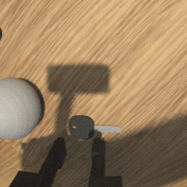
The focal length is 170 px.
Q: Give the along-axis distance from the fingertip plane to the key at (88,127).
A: About 2.6cm
